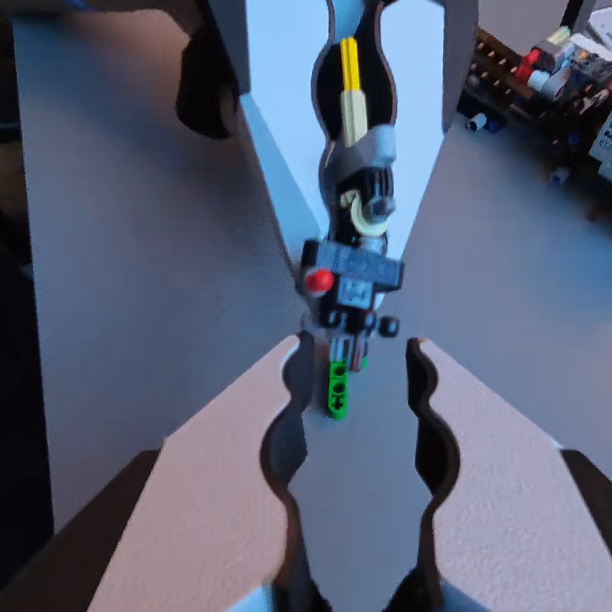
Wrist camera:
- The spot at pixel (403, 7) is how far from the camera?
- I'd estimate 7.3 inches.
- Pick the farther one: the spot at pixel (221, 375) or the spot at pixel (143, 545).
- Probably the spot at pixel (221, 375).
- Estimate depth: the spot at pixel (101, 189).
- I'd estimate 11.9 inches.
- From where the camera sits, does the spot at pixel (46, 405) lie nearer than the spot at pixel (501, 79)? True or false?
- True.
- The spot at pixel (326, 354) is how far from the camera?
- Depth: 9.4 inches.
